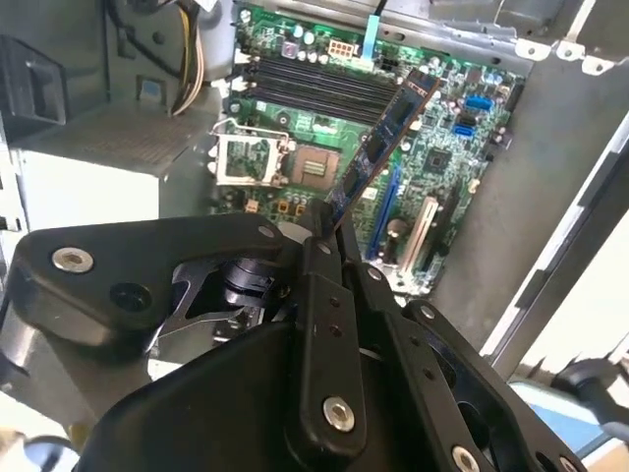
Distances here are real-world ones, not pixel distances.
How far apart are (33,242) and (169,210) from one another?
0.641 feet

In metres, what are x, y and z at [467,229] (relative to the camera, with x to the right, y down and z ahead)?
(0.152, -0.006, 0.383)

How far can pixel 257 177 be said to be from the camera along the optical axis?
0.370 m

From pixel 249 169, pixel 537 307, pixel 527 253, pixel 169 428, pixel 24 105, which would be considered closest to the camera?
pixel 169 428

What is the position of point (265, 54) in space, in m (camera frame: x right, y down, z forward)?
(-0.039, -0.149, 0.318)

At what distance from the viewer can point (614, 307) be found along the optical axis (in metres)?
0.450

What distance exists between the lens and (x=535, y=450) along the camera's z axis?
7.7 centimetres

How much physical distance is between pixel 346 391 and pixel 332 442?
1.1 centimetres

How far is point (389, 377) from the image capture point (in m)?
0.082

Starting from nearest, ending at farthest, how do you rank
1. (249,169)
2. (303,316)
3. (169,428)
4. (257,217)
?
(169,428) < (303,316) < (257,217) < (249,169)

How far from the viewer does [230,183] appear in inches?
13.94

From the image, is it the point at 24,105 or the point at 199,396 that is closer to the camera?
the point at 199,396

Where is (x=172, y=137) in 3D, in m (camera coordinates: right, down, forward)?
(-0.104, -0.072, 0.285)

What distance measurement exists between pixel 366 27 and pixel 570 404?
52.6cm

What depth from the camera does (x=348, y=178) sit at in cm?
14.8

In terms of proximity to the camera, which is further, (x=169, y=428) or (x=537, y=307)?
(x=537, y=307)

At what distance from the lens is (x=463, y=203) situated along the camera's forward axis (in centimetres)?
38.2

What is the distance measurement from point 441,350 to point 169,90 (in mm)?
330

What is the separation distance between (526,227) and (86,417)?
30.6 cm

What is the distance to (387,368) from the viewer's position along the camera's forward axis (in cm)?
8.4

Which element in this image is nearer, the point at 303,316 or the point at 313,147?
the point at 303,316

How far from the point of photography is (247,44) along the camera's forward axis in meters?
0.311

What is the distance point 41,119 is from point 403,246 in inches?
12.58
